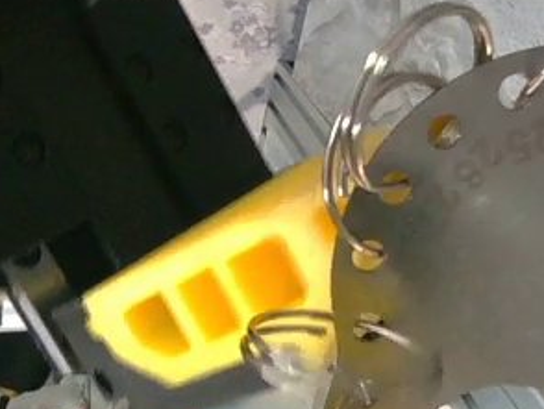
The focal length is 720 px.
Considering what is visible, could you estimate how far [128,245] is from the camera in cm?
14.6

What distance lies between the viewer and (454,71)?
43.1cm

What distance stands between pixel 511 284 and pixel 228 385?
0.162 feet

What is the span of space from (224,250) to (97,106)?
59 mm

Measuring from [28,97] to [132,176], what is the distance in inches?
0.99

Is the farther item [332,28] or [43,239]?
[332,28]

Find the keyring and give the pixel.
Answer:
[535, 84]

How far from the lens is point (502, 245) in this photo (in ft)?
0.384

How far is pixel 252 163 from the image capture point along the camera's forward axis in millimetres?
165

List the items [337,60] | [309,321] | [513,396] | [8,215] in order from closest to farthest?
[309,321]
[8,215]
[513,396]
[337,60]

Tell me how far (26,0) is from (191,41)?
35 mm

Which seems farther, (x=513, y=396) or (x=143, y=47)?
(x=513, y=396)

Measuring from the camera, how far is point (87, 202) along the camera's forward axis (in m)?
0.143

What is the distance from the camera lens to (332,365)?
10.3 cm

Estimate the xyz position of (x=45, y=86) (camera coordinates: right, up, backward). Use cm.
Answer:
(-4.4, 2.3, -14.3)

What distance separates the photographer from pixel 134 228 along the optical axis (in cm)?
14.8

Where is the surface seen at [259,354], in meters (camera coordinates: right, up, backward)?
(-0.002, -0.022, -0.107)

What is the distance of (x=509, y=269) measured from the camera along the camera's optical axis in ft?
0.387
